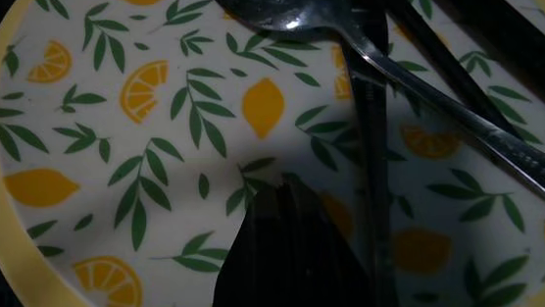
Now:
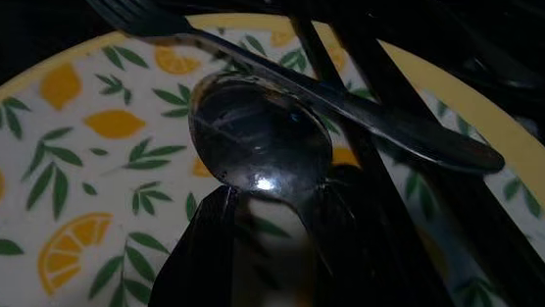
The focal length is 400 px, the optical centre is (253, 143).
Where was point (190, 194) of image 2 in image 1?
[227, 33]
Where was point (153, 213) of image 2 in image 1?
[201, 52]
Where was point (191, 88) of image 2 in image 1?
out of view
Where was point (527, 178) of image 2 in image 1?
out of view
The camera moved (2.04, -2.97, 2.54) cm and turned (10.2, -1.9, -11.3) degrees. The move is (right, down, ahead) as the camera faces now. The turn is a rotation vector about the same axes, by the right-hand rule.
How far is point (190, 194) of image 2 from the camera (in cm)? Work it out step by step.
In image 1: (227, 33)
Lens distortion: small
Without the rotation = (227, 33) rotated by (-10.2, 1.9, 11.3) degrees = (255, 105)
Parallax in y = 105 - 194 = -89 px
Pixels from centre = 105 - 143 = -38 px
Depth = (focal length * move down - pixels from centre * move ahead) / parallax = (400 * (-2.97) - (-38) * 2.54) / (-89) = (-1188 - (-96.52)) / (-89) = -1091.48 / (-89) = 12.3 cm
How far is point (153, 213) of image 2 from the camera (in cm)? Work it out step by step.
In image 1: (201, 52)
Lens distortion: small
Without the rotation = (201, 52) rotated by (-10.2, 1.9, 11.3) degrees = (227, 118)
Parallax in y = 118 - 213 = -95 px
Pixels from centre = 118 - 143 = -25 px
Depth = (focal length * move down - pixels from centre * move ahead) / parallax = (400 * (-2.97) - (-25) * 2.54) / (-95) = (-1188 - (-63.5)) / (-95) = -1124.5 / (-95) = 11.8 cm
